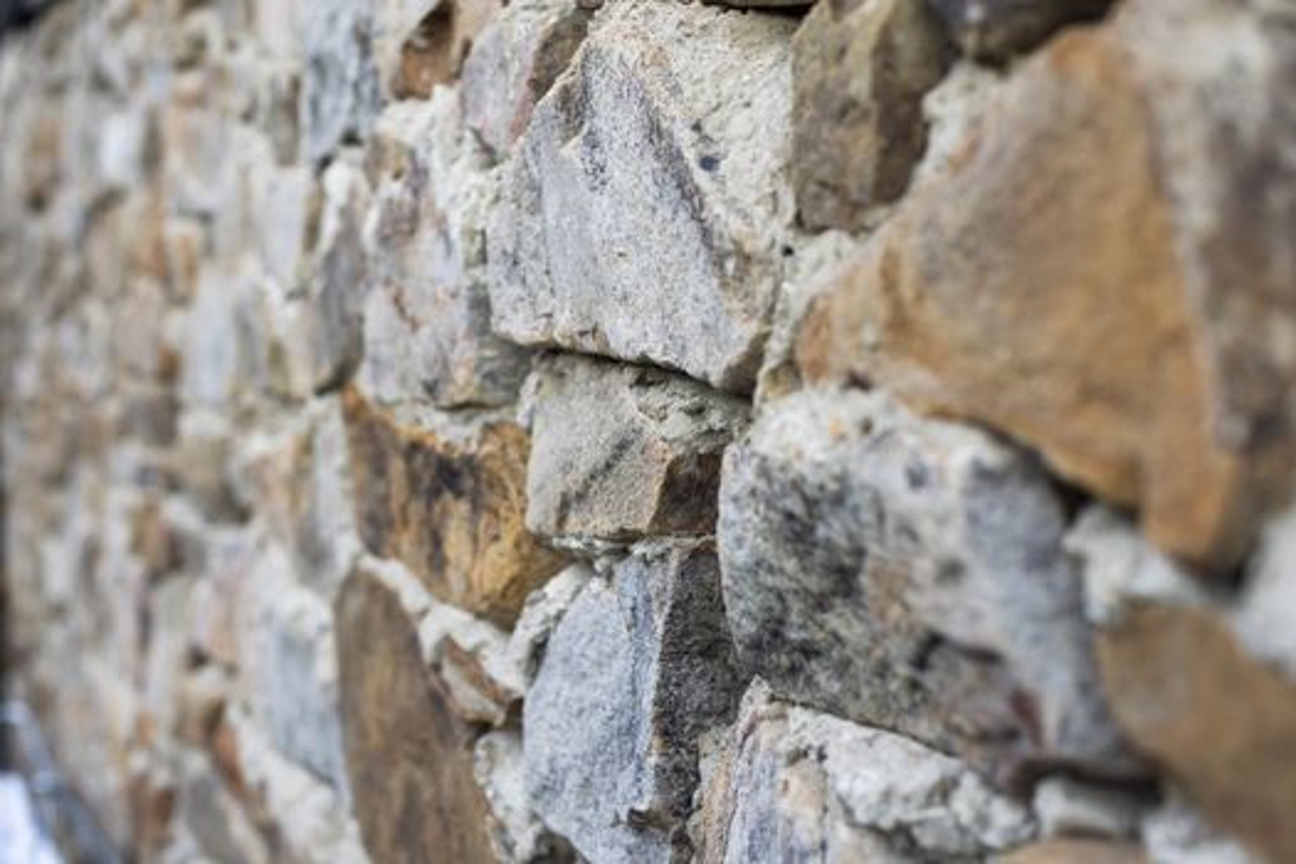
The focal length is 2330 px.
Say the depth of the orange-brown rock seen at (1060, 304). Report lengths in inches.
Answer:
43.1 inches
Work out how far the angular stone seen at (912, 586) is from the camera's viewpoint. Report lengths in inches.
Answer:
47.6 inches
